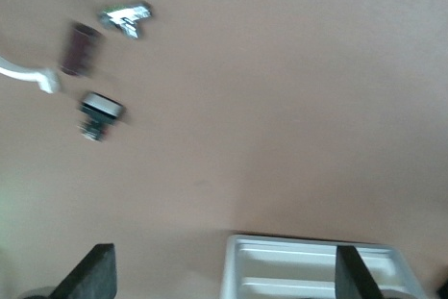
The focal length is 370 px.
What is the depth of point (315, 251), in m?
0.61
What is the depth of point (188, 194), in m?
0.58
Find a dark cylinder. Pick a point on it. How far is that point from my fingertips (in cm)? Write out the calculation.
Where the fingertips would meet: pixel (225, 266), depth ~ 16.4 cm
Dark cylinder: pixel (81, 49), depth ~ 45.6 cm
Forward = object depth - fingertip depth = 45.6 - 16.4 = 29.2 cm
Right of the fingertips ~ -19.6 cm
Down from the fingertips ~ -15.5 cm
Distance = sqrt(forward**2 + right**2 + down**2) = sqrt(29.2**2 + (-19.6)**2 + (-15.5)**2) = 38.4 cm
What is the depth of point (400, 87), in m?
0.51
